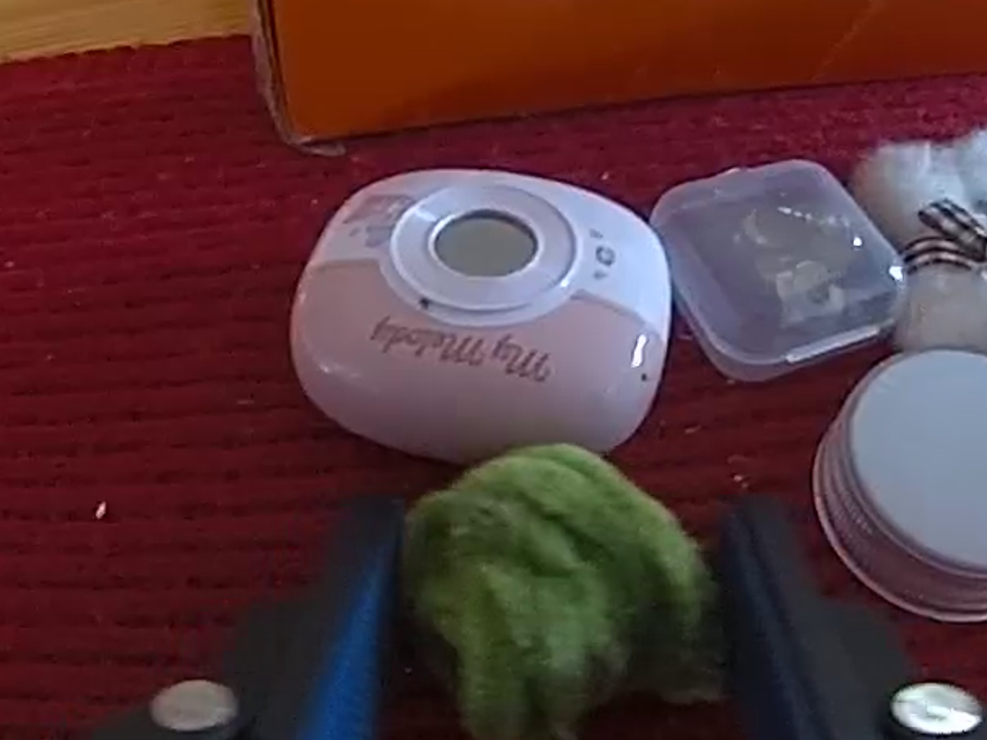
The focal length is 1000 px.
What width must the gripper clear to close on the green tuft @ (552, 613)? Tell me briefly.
The real width of the green tuft @ (552, 613) is roughly 3.3cm.
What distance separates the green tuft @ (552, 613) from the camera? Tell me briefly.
Measured from the camera, the green tuft @ (552, 613) is 10.2cm away.
